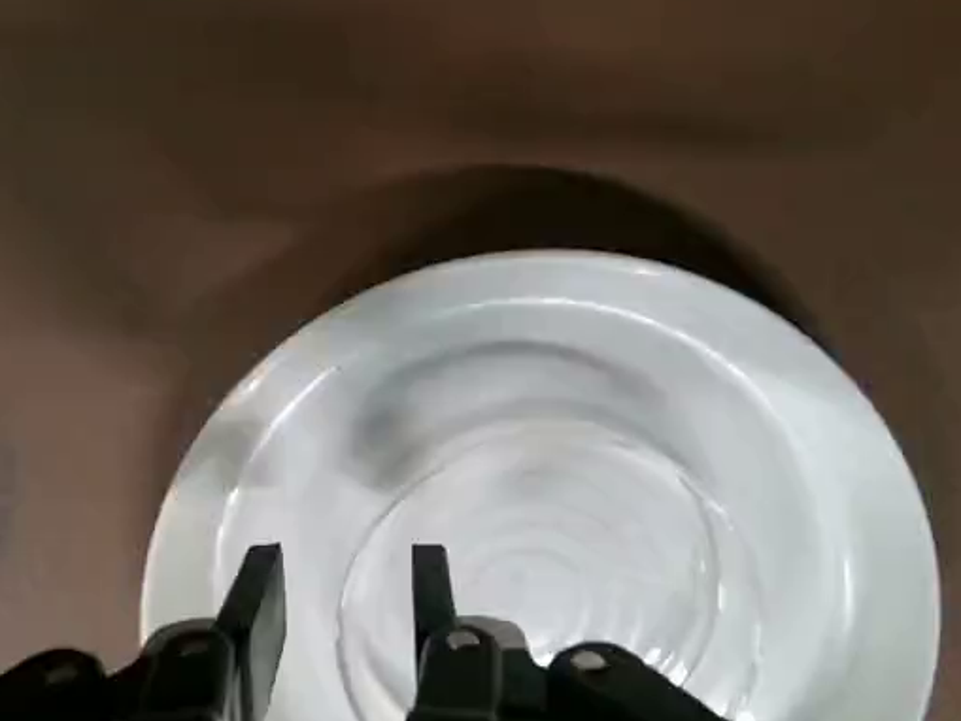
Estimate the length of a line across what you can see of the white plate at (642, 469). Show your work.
Actual size ≈ 17.3 cm
Opposite edges: (161, 512), (924, 512)
Size in pixels = 924 - 161 = 763 px
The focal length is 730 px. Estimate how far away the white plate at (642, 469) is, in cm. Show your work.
Distance from the camera = focal length * actual size / size in pixels = 730 * 17.3 / 763 = 16.6 cm
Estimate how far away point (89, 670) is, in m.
0.104
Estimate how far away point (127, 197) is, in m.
0.174
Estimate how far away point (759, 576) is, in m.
0.183
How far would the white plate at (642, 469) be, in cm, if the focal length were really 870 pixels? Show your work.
Distance from the camera = focal length * actual size / size in pixels = 870 * 17.3 / 763 = 19.7 cm
